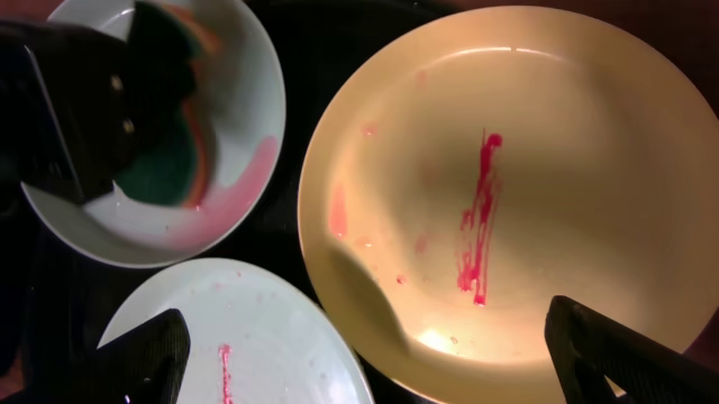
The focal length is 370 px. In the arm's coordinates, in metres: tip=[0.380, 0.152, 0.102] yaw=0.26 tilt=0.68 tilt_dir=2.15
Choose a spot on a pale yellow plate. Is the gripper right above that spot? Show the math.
Pale yellow plate: at (533, 74)
Going straight down, the gripper lands at: (404, 305)
Offset right in the image: about 0.068 m
Offset up in the image: about 0.110 m
Image right, in the arm's axes = (cos(yaw), sin(yaw)) = (cos(0.26), sin(0.26)) = (0.966, 0.257)
Image up, in the arm's axes = (-sin(yaw), cos(yaw)) = (-0.257, 0.966)
Move = offset right * image right + offset up * image up = 0.068 * (0.966, 0.257) + 0.110 * (-0.257, 0.966) = (0.037, 0.124) m
Target = tip + move = (0.380, 0.152) + (0.037, 0.124) = (0.417, 0.276) m
Distance to move = sqrt(0.037^2 + 0.124^2) = 0.129 m
Lined up (within 0.02 m)? 0.129 >= 0.02, so no
